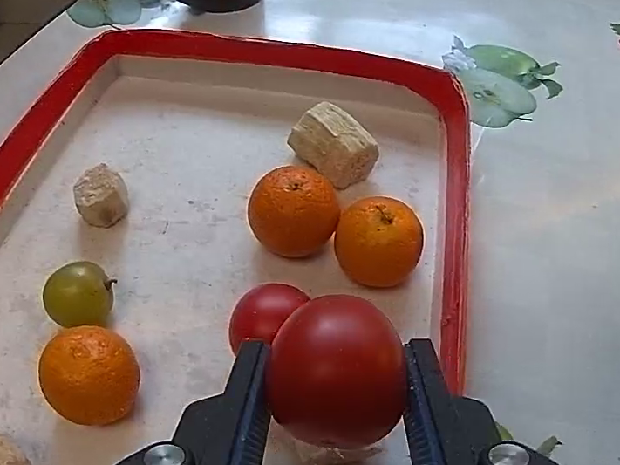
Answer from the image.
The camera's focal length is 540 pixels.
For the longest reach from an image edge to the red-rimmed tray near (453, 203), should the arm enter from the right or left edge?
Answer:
Left
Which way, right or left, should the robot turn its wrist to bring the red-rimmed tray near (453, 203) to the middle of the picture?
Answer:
Right
